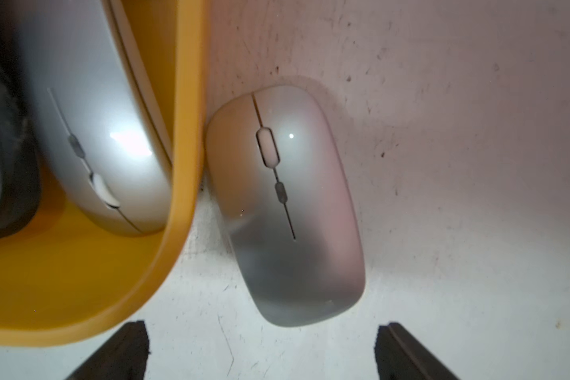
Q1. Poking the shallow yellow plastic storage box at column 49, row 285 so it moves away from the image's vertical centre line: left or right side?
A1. right

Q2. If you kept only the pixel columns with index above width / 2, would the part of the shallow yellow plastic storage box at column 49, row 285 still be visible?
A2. no

